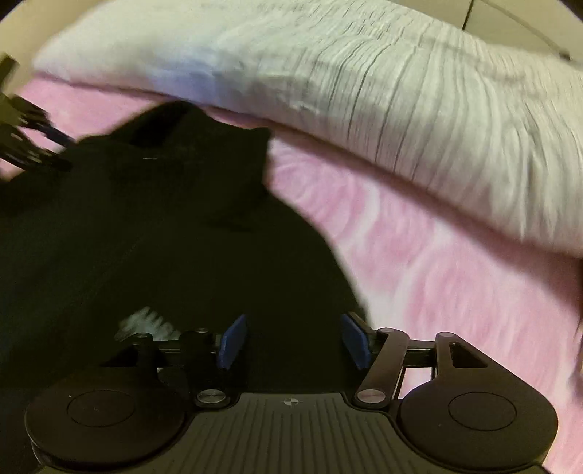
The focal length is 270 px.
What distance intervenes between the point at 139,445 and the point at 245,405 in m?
0.03

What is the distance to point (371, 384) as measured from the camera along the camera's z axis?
0.06 metres

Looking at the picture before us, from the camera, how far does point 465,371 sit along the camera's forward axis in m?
0.06

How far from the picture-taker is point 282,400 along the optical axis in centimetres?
5.9

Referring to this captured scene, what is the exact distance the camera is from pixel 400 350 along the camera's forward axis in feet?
0.26

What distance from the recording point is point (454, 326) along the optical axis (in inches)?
7.75

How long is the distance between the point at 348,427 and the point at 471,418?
3.0 centimetres

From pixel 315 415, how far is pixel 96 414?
0.173 ft

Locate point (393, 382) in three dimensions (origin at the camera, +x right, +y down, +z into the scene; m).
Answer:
(0.026, 0.034, 0.064)

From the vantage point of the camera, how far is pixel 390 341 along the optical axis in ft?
0.28

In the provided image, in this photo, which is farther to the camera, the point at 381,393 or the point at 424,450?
the point at 381,393

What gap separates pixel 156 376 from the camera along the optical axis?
64 mm

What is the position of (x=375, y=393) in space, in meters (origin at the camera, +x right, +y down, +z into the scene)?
(0.020, 0.035, 0.060)

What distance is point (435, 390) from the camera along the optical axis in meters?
0.06

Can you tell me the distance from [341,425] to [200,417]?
3.1 cm

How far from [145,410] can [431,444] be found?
64 millimetres

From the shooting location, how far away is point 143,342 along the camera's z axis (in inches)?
3.24

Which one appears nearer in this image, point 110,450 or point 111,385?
point 110,450

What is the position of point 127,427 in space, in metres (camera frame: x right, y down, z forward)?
(-0.037, 0.038, 0.042)

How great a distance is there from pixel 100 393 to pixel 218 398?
0.03 meters
